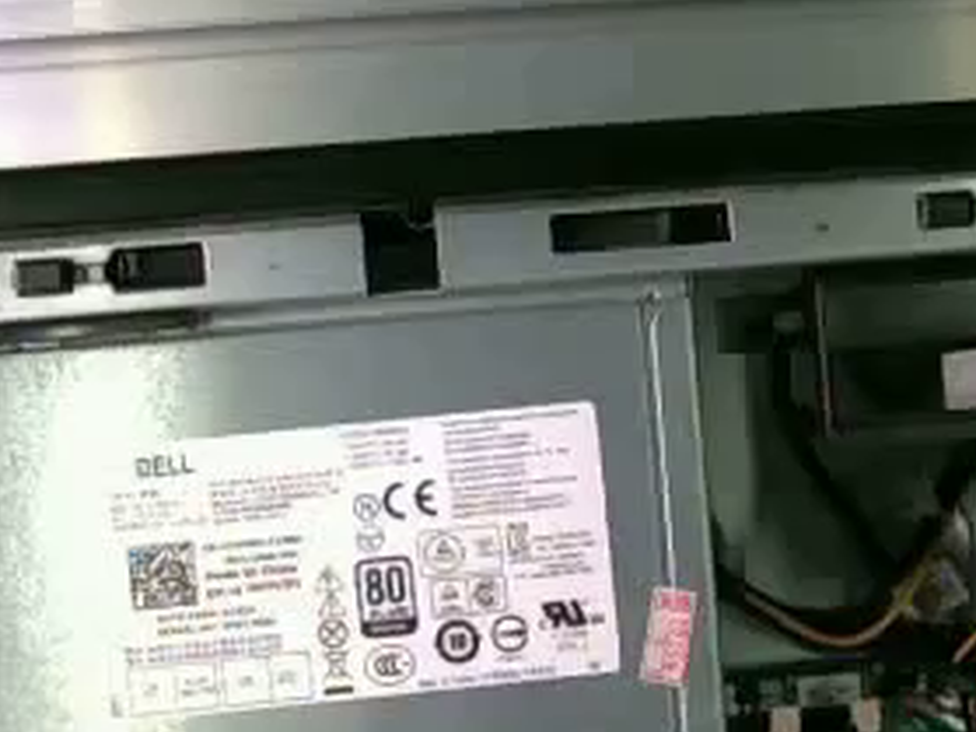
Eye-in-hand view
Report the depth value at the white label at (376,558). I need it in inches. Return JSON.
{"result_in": 8.5}
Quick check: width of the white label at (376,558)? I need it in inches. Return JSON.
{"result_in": 1.6}
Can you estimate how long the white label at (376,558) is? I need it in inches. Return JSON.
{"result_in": 3.1}
